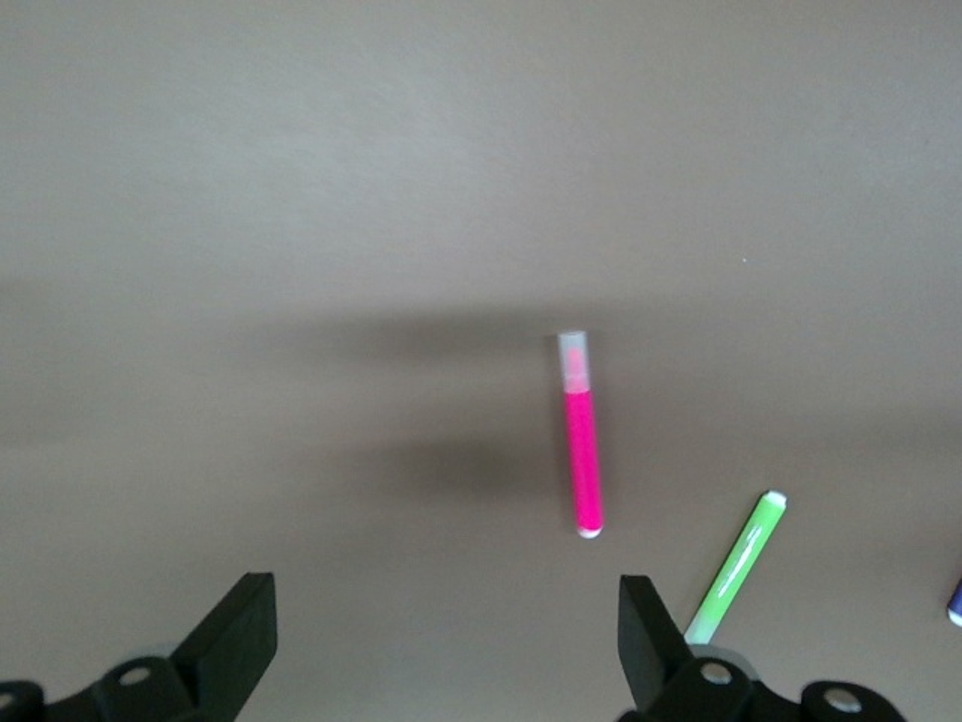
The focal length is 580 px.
hmm, the pink marker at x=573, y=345... left of my hand or right?
Answer: Right.
Per the end effector's camera, does it need to go up or down to point at the pink marker?
Answer: Up.
Please estimate how far the pink marker lies ahead of the gripper tips along its pointing axis. Measure in inches.
Answer: 7.6 inches.
